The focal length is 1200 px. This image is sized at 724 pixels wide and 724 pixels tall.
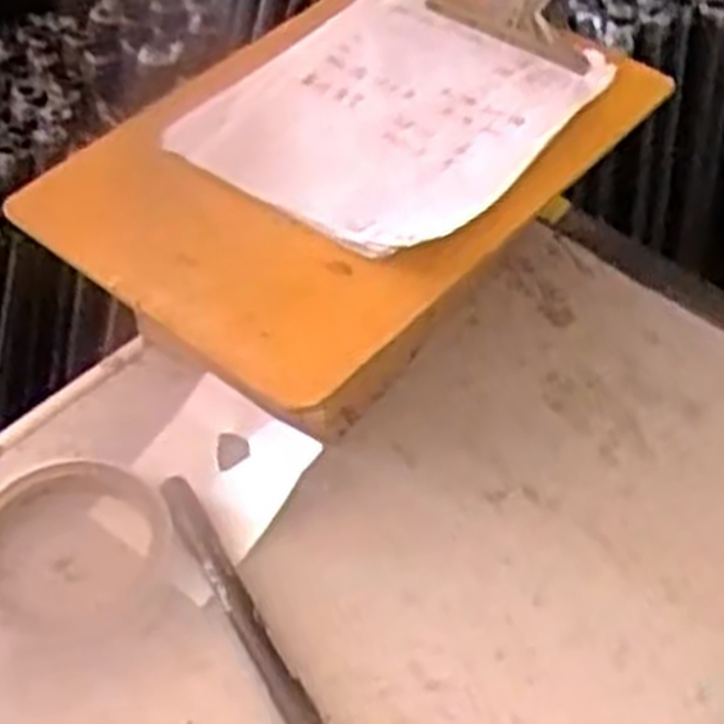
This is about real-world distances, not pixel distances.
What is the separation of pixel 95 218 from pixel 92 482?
0.418ft

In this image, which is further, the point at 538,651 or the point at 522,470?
the point at 522,470

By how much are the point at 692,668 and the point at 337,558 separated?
164 millimetres

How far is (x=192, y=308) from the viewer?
50.4 centimetres

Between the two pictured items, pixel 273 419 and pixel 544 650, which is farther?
pixel 273 419

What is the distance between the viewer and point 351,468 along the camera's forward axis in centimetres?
59.2

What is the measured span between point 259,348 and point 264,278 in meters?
0.036

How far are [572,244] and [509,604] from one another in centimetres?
24.8

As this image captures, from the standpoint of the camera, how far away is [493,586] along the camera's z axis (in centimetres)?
55.0

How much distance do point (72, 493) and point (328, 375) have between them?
16.0 centimetres

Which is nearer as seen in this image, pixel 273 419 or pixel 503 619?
pixel 503 619

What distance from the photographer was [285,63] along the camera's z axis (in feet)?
1.993

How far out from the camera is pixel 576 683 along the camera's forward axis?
0.524 metres

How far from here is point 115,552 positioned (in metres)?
0.558

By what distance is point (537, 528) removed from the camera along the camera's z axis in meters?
0.573

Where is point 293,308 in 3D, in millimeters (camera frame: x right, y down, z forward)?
(-29, -23, 509)

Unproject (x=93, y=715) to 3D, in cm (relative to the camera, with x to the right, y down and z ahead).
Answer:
(-11.1, 14.6, 50.9)

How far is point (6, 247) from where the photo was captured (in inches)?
32.72

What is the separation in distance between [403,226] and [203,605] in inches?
7.50

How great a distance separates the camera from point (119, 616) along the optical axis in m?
0.537

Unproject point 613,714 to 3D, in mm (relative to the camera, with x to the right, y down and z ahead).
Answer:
(107, 149, 513)
